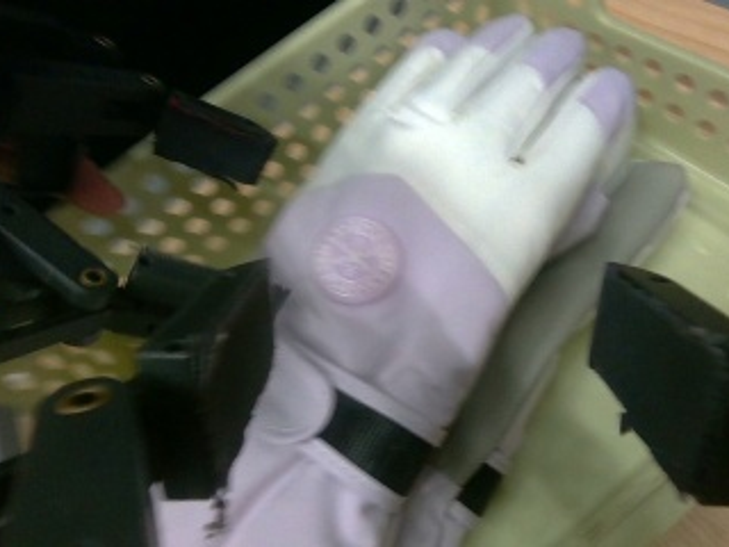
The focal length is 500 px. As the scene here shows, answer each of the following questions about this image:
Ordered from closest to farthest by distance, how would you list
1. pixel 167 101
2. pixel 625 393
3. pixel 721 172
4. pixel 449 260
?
pixel 625 393 < pixel 449 260 < pixel 167 101 < pixel 721 172

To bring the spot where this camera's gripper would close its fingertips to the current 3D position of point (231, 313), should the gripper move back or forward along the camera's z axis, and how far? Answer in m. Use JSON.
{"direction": "back", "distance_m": 0.035}

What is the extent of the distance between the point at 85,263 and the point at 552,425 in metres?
0.161

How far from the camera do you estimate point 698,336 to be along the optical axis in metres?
0.070

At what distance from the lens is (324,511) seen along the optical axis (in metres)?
0.132

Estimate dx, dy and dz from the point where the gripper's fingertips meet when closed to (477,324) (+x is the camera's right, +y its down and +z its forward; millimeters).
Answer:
(19, 8, 30)

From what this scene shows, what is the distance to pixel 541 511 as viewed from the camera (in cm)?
17.1

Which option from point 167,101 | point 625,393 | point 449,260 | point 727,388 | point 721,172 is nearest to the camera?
point 727,388

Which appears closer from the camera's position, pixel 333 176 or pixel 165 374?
pixel 165 374

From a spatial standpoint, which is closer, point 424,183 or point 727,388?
point 727,388

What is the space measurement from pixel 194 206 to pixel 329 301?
4.15 inches

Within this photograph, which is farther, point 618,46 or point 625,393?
point 618,46

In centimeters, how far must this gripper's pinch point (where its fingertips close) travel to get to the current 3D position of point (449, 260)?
4.7

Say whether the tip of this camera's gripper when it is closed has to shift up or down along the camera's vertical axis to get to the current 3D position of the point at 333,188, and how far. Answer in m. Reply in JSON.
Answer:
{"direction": "up", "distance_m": 0.037}

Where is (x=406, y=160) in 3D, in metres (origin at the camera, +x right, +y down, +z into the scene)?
(0.015, -0.040, 0.174)

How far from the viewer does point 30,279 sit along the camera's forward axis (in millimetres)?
110

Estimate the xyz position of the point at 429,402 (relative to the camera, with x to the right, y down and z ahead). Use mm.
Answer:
(18, 36, 140)

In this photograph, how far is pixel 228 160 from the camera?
7.67 inches

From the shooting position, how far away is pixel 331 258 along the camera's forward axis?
164 mm

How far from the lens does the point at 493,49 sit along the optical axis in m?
0.198

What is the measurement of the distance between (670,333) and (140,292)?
0.316 ft

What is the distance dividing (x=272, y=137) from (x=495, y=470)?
0.478ft

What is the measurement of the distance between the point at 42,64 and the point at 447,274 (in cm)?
13.7

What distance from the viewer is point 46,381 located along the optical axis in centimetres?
19.5

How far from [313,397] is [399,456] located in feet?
0.097

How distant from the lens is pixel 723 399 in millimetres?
65

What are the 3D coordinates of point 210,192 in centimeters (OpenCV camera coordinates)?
(-7.1, -3.8, 23.3)
